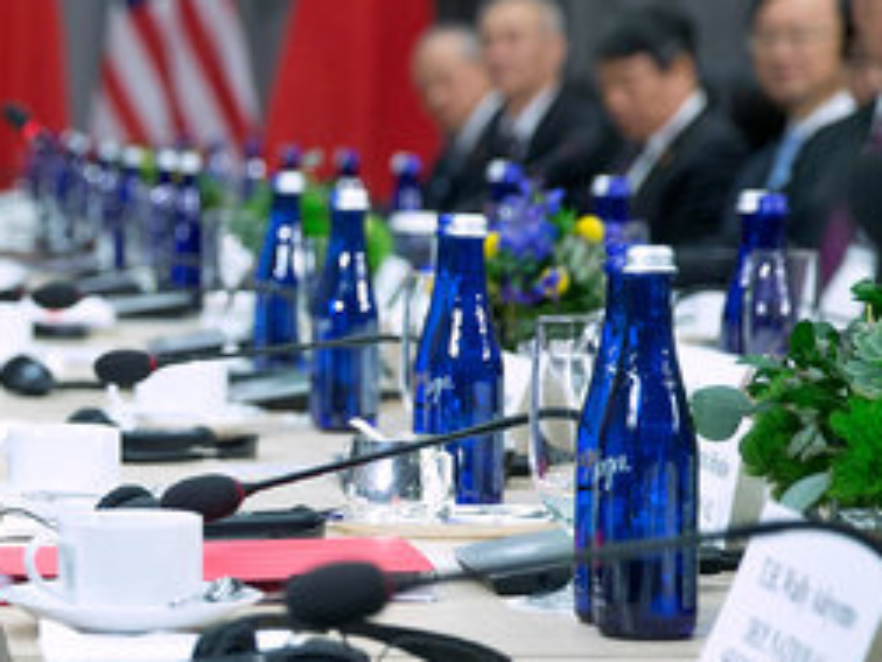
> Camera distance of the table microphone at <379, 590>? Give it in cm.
around 174.8 centimetres
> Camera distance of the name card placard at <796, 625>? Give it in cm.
around 169.8 centimetres
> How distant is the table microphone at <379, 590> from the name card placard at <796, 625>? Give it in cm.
around 19.4 centimetres
